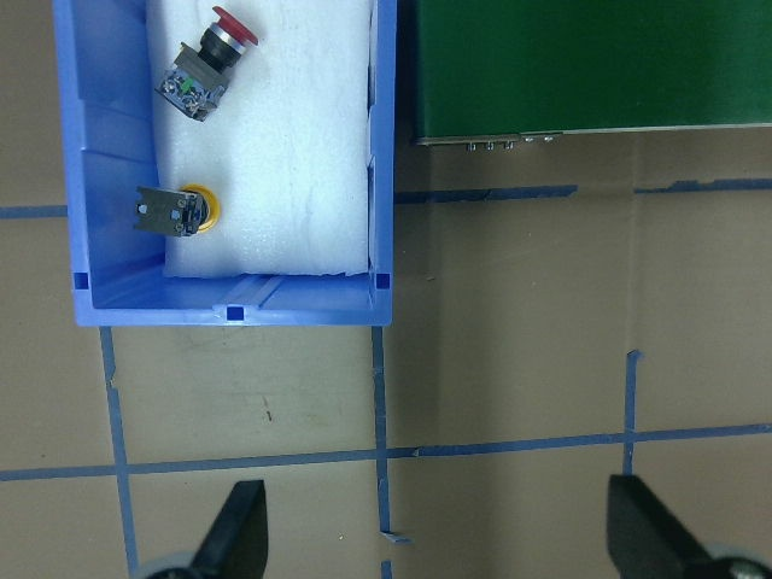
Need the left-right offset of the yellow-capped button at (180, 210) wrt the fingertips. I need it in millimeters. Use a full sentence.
Lining my fingers up with the yellow-capped button at (180, 210) takes a sideways move of 156 millimeters to the left.

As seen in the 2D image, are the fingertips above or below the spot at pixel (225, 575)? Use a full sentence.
The fingertips appear above the spot at pixel (225, 575) in the 2D image.

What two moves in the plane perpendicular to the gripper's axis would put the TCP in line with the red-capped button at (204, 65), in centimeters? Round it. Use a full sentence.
In the gripper's frame, pointing the fingers straight at the red-capped button at (204, 65) calls for a shift of 15 centimeters to the left and 19 centimeters up.

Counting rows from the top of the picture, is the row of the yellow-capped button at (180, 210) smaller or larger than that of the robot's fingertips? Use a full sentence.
The row number is smaller for the yellow-capped button at (180, 210).

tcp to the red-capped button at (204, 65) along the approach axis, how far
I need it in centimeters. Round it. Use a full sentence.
The forward distance from the fingertips along the approach axis to the red-capped button at (204, 65) is 27 centimeters.

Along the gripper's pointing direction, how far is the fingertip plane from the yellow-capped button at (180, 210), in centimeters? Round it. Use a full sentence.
Ignoring sideways offset, the yellow-capped button at (180, 210) is ahead of the fingertips along the approach axis by 23 centimeters.

